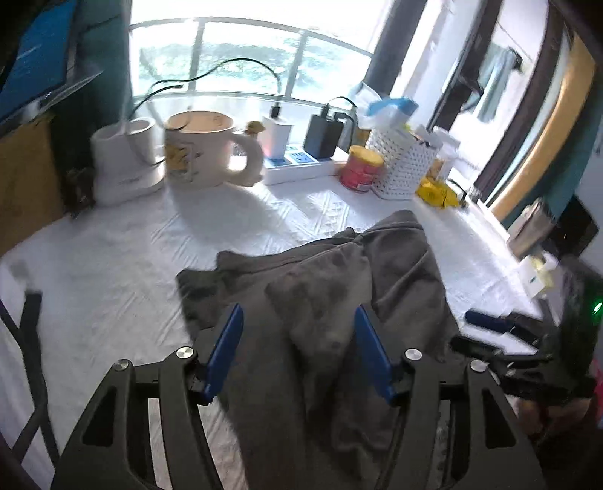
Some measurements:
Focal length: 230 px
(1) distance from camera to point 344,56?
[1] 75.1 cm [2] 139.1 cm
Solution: 2
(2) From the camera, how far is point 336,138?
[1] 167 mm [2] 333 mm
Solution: 2
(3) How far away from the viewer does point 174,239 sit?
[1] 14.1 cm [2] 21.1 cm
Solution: 2
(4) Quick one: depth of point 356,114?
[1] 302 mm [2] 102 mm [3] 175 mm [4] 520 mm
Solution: 1
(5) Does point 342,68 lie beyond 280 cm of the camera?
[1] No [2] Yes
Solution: 1
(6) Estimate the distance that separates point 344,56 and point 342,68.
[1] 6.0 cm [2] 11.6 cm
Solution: 2
